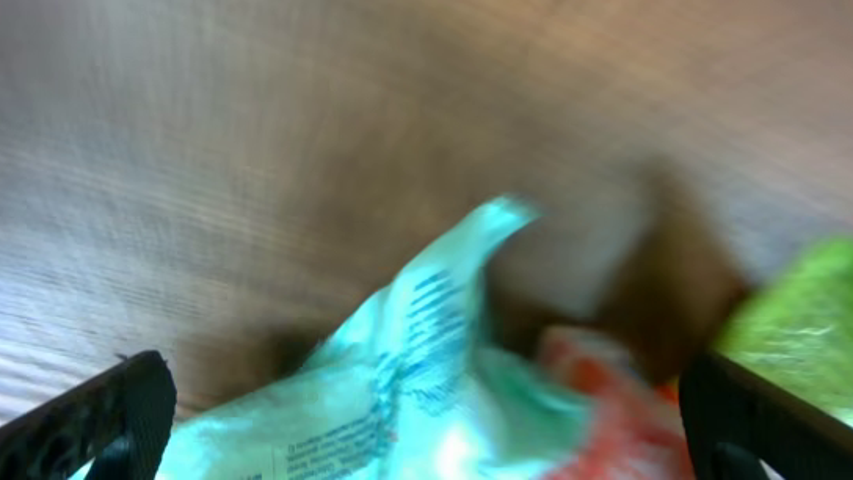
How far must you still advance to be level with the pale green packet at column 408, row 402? about 9 mm
